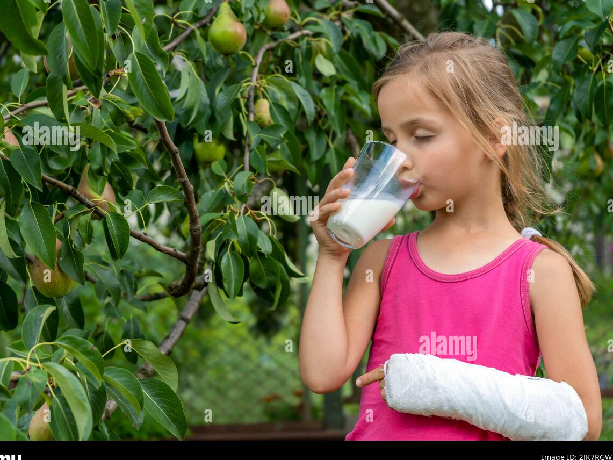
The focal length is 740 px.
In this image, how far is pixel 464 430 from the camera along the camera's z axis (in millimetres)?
960

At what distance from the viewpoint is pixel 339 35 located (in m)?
1.63

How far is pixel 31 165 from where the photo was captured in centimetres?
102

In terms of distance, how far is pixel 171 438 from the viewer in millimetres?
2946

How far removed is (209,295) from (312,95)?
0.60 meters

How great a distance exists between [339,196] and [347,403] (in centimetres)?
226

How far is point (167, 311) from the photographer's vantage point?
3685 mm

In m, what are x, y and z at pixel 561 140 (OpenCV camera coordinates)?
(0.81, -0.28, 2.36)

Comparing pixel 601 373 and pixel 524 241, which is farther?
pixel 601 373

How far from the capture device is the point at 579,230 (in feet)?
12.6

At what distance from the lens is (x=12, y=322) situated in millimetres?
1136

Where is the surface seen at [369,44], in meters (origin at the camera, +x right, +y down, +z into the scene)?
(0.14, -0.42, 1.69)

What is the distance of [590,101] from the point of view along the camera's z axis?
1568 millimetres

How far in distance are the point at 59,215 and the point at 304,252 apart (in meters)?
1.78

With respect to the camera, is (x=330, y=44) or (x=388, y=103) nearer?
(x=388, y=103)

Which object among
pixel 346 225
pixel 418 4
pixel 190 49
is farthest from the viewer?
pixel 418 4

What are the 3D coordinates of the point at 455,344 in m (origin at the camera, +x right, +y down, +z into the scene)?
(0.20, 0.16, 1.01)

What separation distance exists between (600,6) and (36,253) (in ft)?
3.76

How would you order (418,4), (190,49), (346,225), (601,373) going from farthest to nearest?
(601,373)
(418,4)
(190,49)
(346,225)

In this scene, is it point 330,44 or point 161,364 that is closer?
point 161,364

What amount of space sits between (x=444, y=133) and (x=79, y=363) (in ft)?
1.86

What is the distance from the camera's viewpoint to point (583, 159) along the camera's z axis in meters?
2.44

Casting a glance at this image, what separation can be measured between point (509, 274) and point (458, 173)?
0.51 ft
